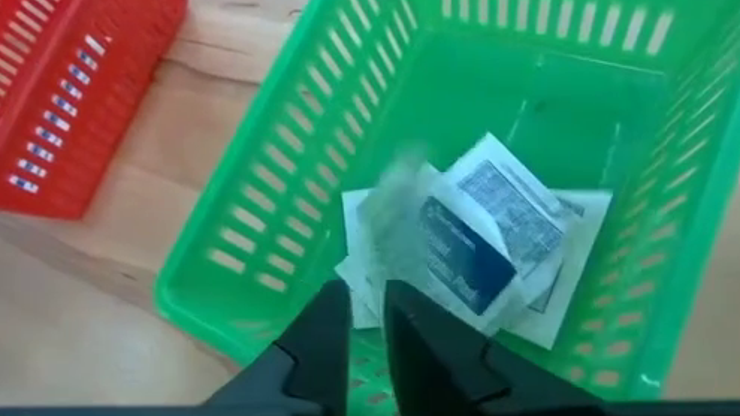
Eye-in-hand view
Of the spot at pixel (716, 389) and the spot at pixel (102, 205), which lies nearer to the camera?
The spot at pixel (716, 389).
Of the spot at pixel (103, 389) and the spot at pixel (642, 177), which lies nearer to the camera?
The spot at pixel (642, 177).
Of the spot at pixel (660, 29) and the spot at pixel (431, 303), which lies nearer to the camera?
The spot at pixel (431, 303).
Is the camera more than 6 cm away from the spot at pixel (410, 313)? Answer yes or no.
Yes.
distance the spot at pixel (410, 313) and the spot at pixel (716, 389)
9.8 cm.
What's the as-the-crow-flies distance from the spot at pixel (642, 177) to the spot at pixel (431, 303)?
9.0 cm.
